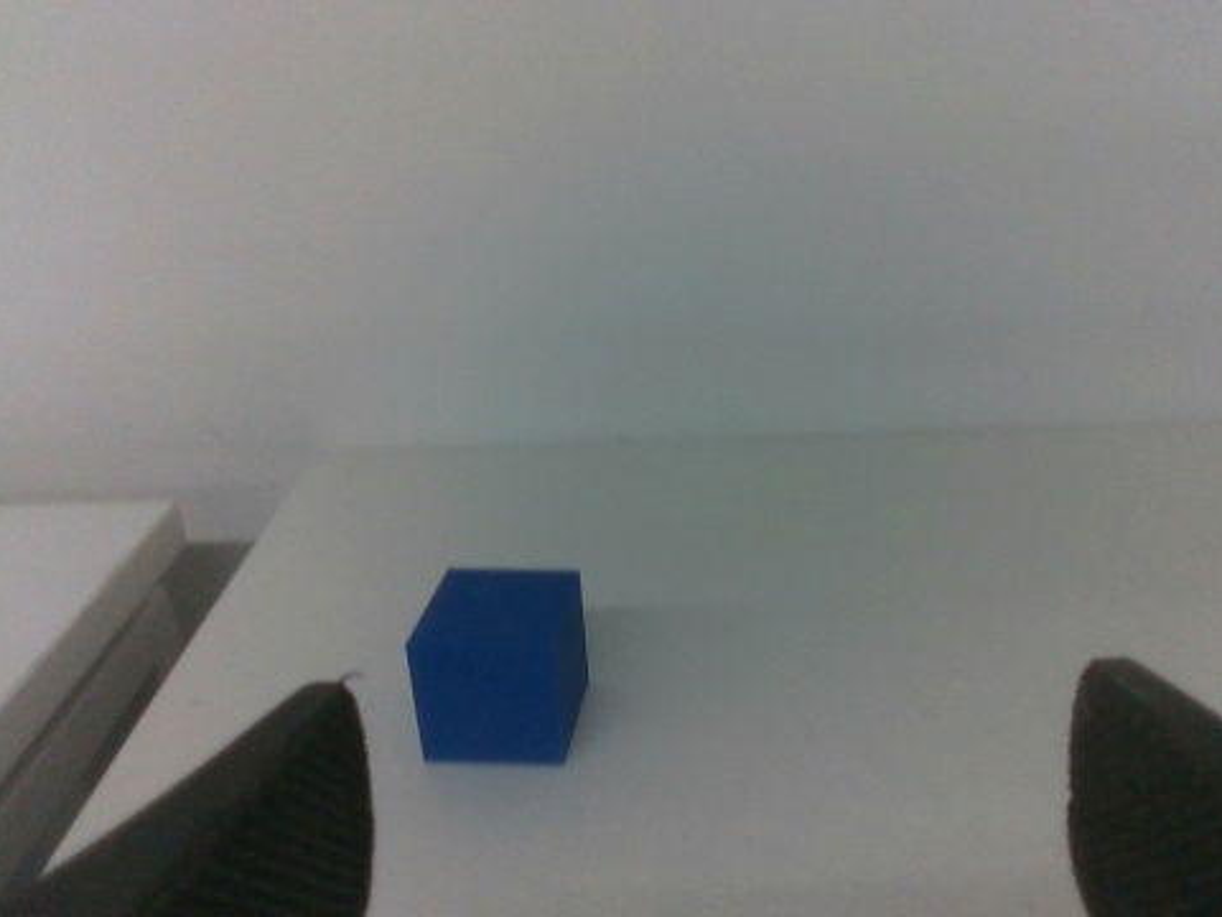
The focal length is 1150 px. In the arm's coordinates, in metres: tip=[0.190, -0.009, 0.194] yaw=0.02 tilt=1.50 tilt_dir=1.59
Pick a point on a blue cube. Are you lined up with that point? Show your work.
Blue cube: pixel (495, 666)
Going straight down, the gripper lands: below the image
Error right in the image: about -0.068 m
Error up in the image: about 0.226 m
Image right, in the arm's axes = (cos(yaw), sin(yaw)) = (cos(0.02), sin(0.02)) = (1.000, 0.020)
Image up, in the arm's axes = (-sin(yaw), cos(yaw)) = (-0.020, 1.000)
Move = error right * image right + error up * image up = -0.068 * (1.000, 0.020) + 0.226 * (-0.020, 1.000) = (-0.073, 0.225) m
Target = tip + move = (0.190, -0.009) + (-0.073, 0.225) = (0.117, 0.216) m
Length of the move = sqrt((-0.073)^2 + 0.225^2) = 0.237 m
Lined up (within 0.02 m)? 0.237 >= 0.02, so no
